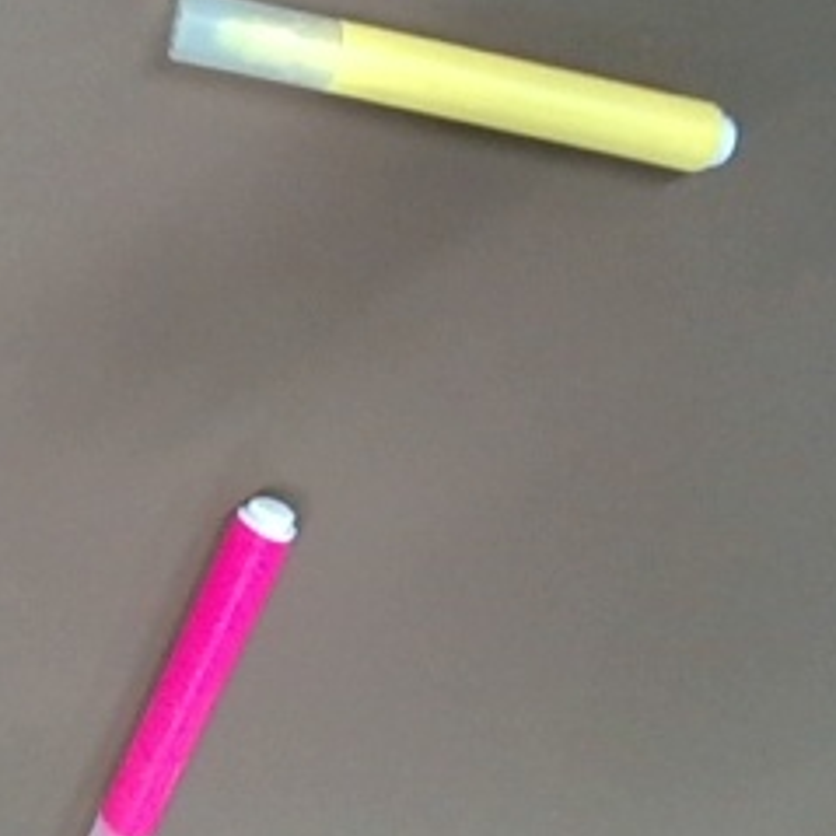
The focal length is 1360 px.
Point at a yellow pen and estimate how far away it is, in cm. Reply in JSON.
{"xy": [404, 71], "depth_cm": 29.7}
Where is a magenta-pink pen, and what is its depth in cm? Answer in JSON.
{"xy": [250, 561], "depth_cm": 33.4}
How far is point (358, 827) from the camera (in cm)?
38.0
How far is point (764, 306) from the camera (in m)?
0.342
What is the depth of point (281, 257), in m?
0.315
